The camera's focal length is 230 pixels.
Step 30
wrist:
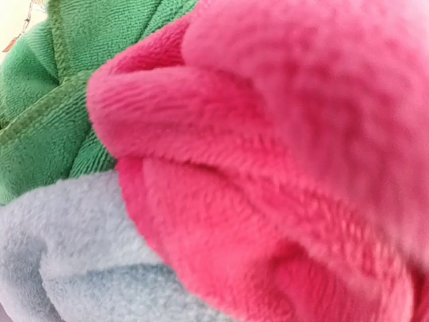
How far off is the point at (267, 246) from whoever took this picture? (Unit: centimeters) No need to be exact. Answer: 6 cm
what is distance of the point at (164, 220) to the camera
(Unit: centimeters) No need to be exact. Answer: 6 cm
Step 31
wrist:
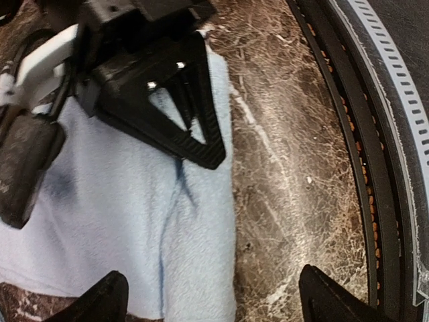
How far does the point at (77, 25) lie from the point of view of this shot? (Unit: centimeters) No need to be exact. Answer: 7 cm
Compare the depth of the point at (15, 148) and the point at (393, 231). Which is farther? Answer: the point at (393, 231)
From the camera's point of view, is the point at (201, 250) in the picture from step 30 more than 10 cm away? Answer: nope
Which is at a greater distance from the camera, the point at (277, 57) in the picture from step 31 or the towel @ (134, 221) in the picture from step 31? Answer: the point at (277, 57) in the picture from step 31
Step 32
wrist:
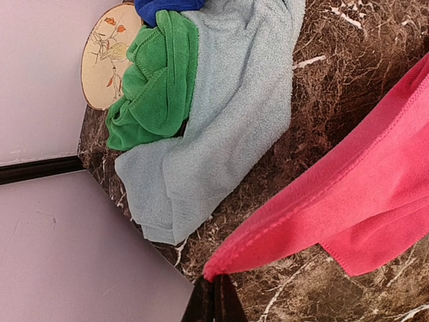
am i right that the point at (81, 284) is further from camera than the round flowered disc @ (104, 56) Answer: nope
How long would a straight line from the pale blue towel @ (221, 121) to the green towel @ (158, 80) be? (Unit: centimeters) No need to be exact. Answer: 9 cm
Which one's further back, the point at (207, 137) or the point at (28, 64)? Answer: the point at (28, 64)
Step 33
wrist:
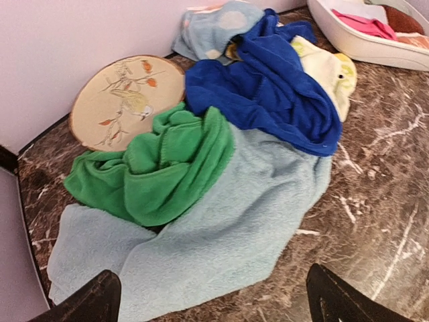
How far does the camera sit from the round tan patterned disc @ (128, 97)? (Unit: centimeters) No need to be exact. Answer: 35 cm
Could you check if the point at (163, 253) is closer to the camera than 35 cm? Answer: yep
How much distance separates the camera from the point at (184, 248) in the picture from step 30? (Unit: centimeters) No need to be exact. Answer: 6 cm
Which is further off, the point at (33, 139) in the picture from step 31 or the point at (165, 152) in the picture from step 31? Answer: the point at (165, 152) in the picture from step 31
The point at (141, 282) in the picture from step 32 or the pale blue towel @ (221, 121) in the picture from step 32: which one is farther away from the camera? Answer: the point at (141, 282) in the picture from step 32
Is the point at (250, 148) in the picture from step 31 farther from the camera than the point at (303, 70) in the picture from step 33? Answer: nope
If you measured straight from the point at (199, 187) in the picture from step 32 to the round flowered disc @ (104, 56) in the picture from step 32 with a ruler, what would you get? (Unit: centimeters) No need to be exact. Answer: 32 cm
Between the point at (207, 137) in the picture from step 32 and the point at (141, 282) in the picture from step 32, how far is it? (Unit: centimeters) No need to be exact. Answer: 28 cm
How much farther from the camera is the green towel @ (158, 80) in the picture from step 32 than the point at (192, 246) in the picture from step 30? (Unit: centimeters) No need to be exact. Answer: 19 cm
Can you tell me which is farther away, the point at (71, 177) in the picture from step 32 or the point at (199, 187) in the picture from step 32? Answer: the point at (71, 177) in the picture from step 32
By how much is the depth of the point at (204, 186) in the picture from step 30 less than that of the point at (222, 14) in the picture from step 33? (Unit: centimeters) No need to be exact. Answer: 26 cm
